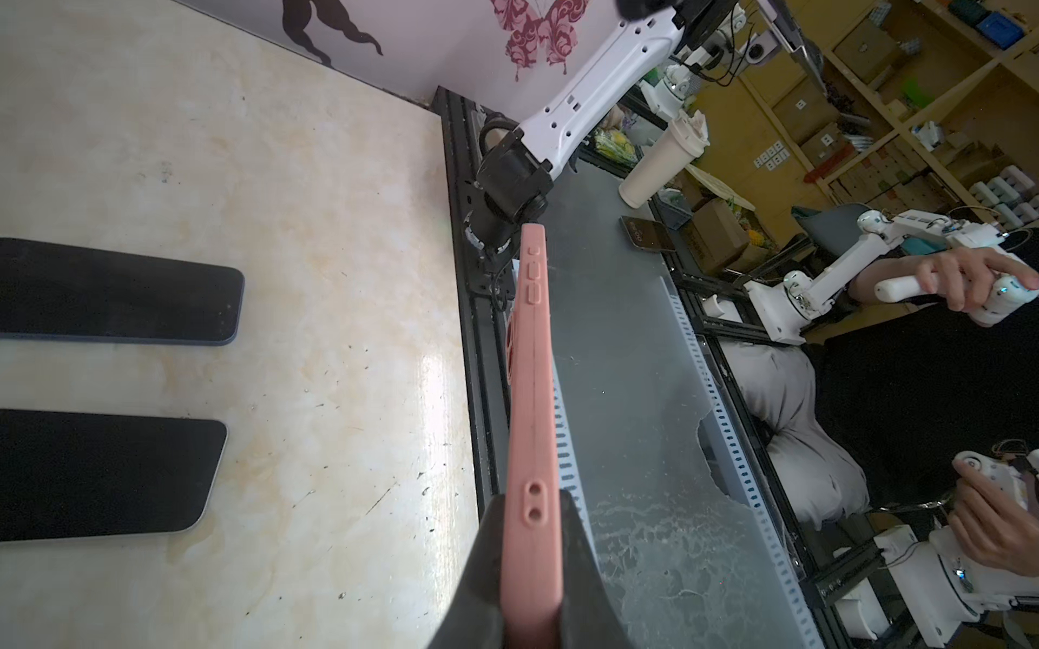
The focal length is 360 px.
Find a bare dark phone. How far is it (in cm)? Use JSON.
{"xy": [178, 296], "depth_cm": 30.2}
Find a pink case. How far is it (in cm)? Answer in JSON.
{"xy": [532, 544], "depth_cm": 6.4}
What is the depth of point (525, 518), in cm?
6.8
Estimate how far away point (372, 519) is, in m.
0.307
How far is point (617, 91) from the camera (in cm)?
40.1
